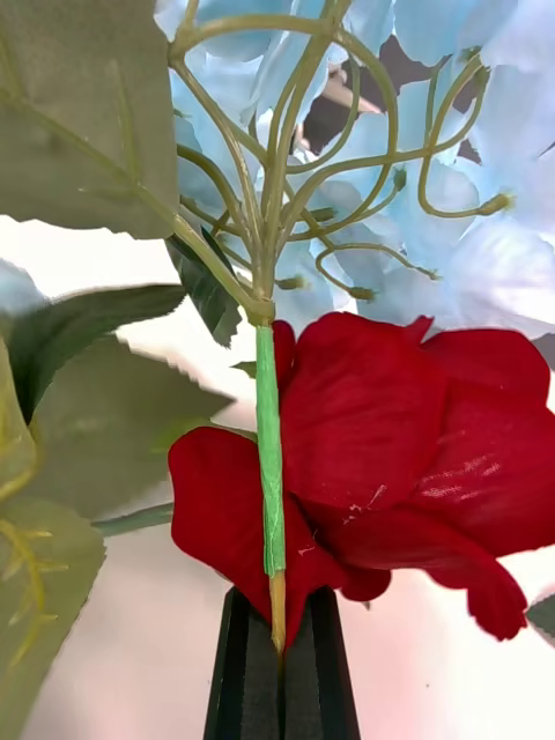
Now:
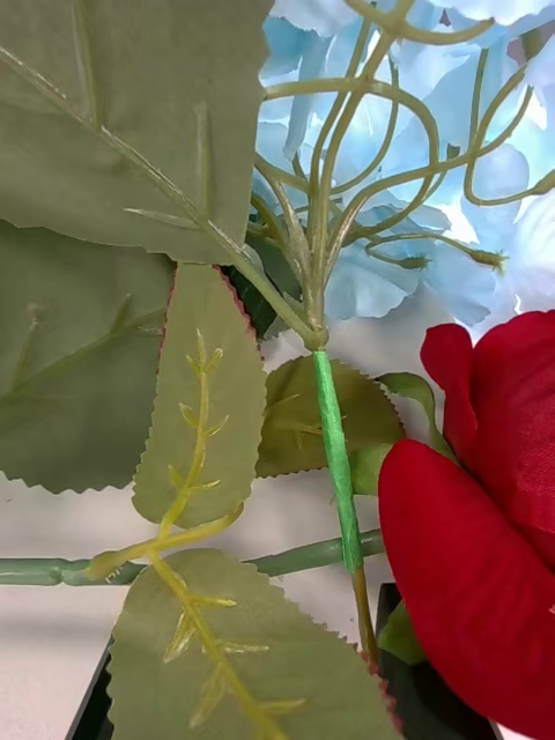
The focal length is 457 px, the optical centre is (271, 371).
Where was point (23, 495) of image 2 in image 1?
out of view
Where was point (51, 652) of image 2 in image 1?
out of view
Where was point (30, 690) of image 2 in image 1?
out of view
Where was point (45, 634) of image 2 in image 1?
out of view
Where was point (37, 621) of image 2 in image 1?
out of view
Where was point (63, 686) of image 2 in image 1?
out of view
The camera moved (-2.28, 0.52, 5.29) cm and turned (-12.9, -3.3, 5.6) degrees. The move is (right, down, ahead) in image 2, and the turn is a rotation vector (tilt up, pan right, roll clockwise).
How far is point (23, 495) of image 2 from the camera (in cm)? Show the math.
In image 1: out of view, so can't triangulate
Estimated depth ≈ 12.7 cm
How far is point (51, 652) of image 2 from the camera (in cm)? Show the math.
In image 1: out of view, so can't triangulate
Estimated depth ≈ 11.4 cm
